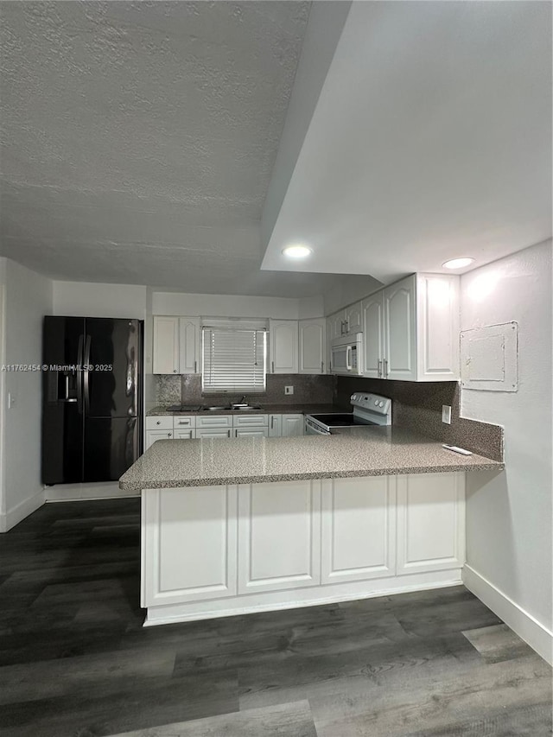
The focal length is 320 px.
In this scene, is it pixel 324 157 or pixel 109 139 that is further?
pixel 109 139

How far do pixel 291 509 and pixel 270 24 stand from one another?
2061 mm

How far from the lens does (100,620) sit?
1843 millimetres

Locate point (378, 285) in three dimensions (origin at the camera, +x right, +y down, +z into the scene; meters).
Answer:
(0.85, -0.69, 2.69)

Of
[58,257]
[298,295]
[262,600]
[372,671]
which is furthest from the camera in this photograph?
[298,295]

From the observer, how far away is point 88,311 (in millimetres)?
3590

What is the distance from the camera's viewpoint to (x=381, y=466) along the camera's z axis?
5.89 ft

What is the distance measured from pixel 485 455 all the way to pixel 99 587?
2606 mm

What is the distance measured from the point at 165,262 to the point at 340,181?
2107 mm

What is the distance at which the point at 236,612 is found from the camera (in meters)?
1.89

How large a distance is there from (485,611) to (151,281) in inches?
152

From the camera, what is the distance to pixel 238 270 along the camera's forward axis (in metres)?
3.06

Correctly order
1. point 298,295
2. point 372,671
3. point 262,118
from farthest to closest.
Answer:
point 298,295 > point 372,671 > point 262,118

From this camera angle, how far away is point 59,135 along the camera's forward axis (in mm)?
1238

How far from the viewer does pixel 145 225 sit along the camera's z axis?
80.7 inches

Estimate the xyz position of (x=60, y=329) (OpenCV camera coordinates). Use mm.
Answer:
(-2232, -401, 3338)

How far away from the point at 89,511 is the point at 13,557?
0.85 metres

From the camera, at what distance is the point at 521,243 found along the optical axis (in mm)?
1661

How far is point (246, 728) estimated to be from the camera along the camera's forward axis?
50.9 inches

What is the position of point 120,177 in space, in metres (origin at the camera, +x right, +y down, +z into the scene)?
(-0.73, -0.89, 1.51)

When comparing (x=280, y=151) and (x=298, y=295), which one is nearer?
(x=280, y=151)

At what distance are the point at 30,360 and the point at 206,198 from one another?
2.66 m

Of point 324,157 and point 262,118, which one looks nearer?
point 324,157
